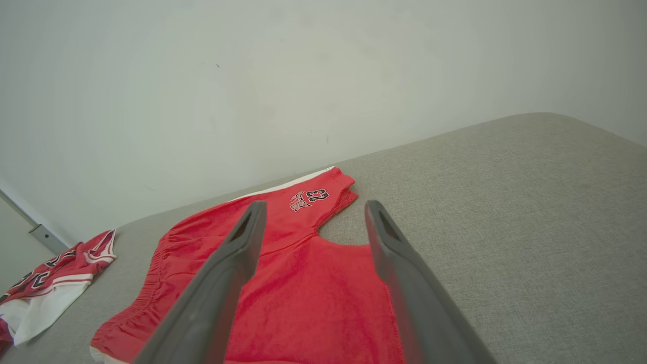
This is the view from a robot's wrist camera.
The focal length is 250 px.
the shorts seen at <313, 283> distance from viewpoint: 9.7 inches
pixel <586, 241> z-depth: 8.0 inches
pixel <469, 226> camera distance: 9.9 inches
estimated depth of pixel <331, 284>: 9.4 inches
